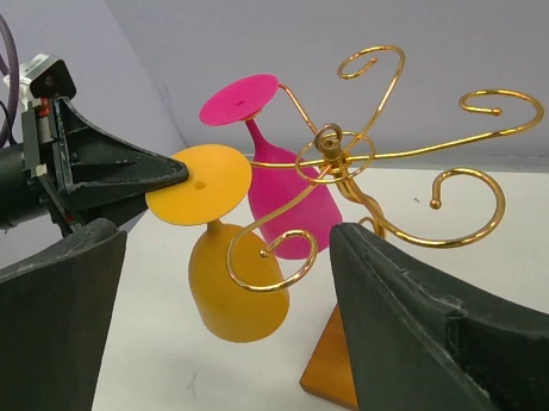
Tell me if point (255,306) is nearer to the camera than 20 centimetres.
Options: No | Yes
No
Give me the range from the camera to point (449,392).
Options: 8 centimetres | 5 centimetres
8 centimetres
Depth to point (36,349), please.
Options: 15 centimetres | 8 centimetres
8 centimetres
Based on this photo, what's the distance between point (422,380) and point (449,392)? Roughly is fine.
1 centimetre
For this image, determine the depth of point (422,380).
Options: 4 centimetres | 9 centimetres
9 centimetres
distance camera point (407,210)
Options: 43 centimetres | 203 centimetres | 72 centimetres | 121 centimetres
72 centimetres
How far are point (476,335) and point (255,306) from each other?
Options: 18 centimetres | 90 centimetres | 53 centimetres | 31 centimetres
31 centimetres
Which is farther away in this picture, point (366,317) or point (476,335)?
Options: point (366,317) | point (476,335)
point (366,317)
